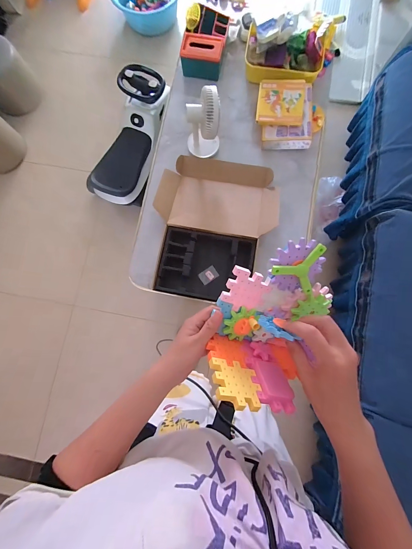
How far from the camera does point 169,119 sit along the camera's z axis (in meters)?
1.106

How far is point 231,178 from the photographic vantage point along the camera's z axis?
1.035 m

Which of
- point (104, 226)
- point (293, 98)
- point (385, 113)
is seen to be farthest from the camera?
point (104, 226)

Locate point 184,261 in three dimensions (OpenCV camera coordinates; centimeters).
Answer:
(-8.1, -5.1, 93.1)

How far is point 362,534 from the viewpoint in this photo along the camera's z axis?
0.258 meters

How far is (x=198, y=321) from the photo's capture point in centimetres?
35.8

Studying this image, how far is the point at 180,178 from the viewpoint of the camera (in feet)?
3.334

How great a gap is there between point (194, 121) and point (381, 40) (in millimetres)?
1621

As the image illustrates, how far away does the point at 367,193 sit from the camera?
1091mm

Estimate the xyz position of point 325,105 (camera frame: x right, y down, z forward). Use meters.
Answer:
(0.534, -0.756, 1.088)

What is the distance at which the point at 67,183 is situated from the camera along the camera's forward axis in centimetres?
145.7

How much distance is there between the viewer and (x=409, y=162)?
99.1 cm

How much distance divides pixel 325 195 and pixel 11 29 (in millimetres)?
2357

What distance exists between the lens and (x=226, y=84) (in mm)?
1181

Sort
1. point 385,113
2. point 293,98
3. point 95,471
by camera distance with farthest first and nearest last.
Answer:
1. point 385,113
2. point 293,98
3. point 95,471

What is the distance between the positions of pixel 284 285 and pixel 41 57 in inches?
78.78

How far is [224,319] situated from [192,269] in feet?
1.932

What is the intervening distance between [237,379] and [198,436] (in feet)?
0.402

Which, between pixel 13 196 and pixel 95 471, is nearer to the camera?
pixel 95 471

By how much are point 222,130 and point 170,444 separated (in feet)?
3.914

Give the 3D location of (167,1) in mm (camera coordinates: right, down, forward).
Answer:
(-240, -1690, 1506)

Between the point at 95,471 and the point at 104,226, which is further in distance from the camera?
the point at 104,226

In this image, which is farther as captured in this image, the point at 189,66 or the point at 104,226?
the point at 104,226
